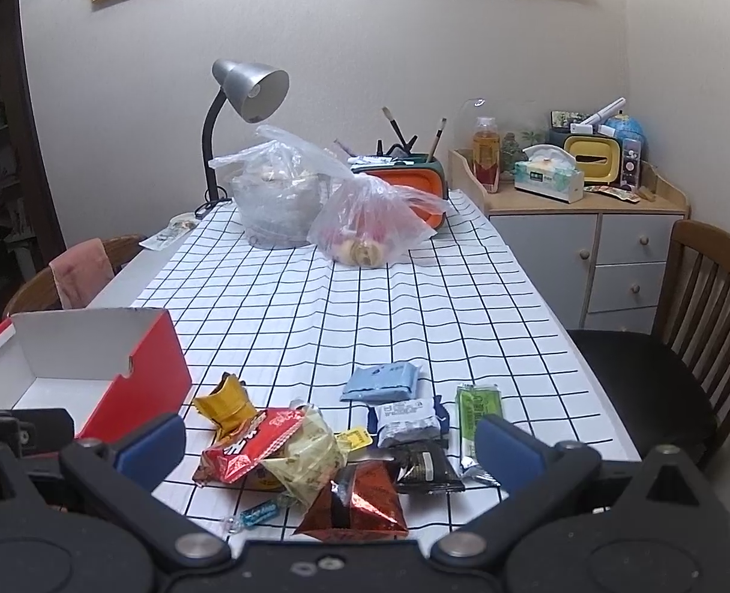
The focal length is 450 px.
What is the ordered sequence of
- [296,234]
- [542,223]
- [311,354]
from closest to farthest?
[311,354], [296,234], [542,223]

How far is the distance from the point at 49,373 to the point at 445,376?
547mm

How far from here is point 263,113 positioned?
0.924 m

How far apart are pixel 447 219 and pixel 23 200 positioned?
3.119m

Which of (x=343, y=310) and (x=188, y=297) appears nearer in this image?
(x=343, y=310)

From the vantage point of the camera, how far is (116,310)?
0.475m

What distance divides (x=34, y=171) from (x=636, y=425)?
319.3cm

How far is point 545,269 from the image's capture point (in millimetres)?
1009

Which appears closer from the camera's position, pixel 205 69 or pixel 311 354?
pixel 311 354

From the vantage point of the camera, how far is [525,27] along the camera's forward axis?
40.80 inches

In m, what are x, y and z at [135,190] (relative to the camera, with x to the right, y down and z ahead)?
(-0.687, -0.328, 1.202)

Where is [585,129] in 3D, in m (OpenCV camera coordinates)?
(0.608, -0.458, 1.062)

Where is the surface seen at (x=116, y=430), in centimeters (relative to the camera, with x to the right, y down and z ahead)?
(-22.1, 11.9, 34.3)

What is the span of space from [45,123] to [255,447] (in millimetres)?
1353

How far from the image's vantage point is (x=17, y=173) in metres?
2.420

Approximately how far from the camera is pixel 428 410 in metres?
0.437

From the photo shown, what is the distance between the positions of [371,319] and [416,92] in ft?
2.548

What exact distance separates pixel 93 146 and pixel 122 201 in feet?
0.674

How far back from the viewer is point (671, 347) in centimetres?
100.3

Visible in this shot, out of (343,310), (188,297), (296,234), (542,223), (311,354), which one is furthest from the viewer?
(542,223)

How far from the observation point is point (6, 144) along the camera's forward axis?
232.6cm

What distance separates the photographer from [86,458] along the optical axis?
72mm

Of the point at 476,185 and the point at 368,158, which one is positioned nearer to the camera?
the point at 368,158
